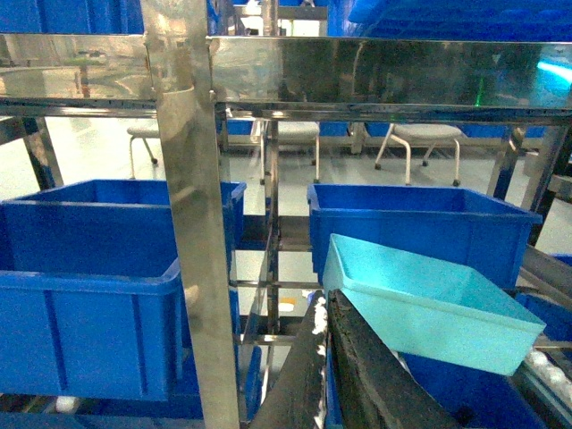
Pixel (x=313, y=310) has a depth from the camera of 3 in.
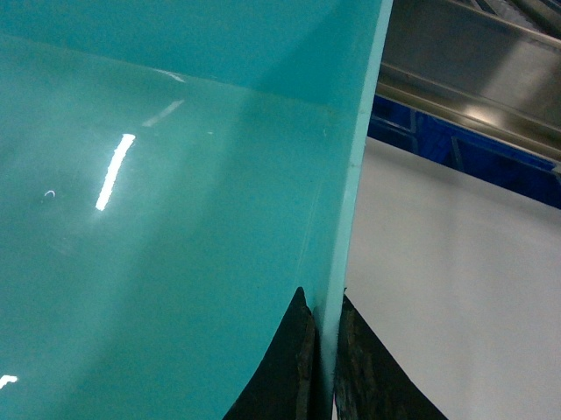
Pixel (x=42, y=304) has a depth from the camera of 7 in.
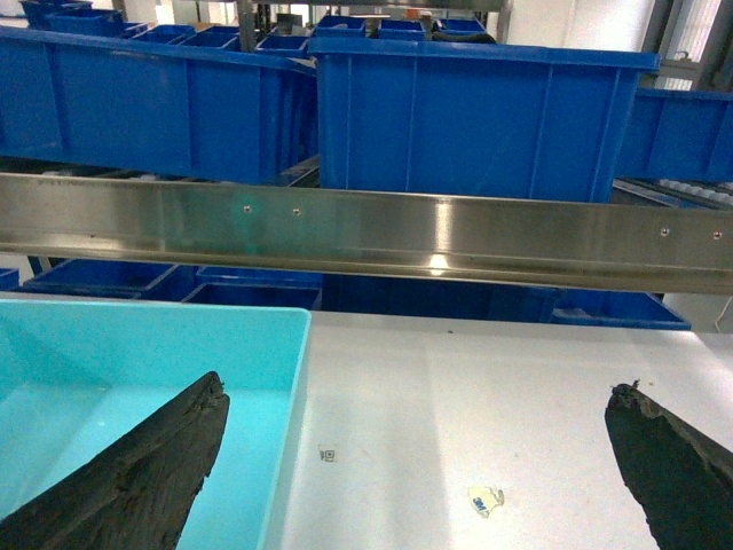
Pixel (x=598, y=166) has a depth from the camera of 19 in.
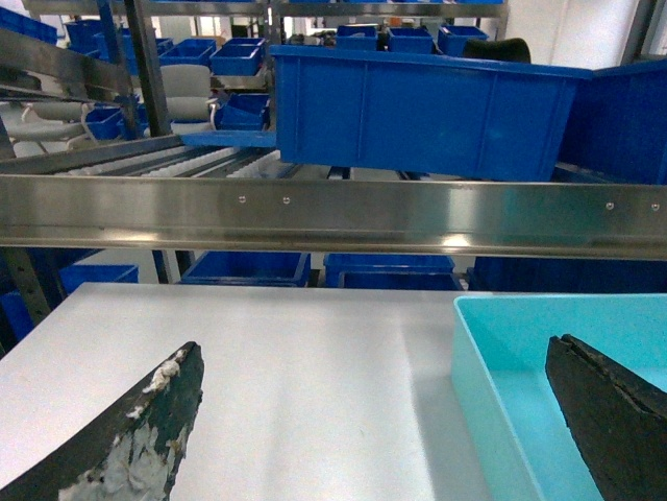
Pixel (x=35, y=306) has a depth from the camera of 30 in.
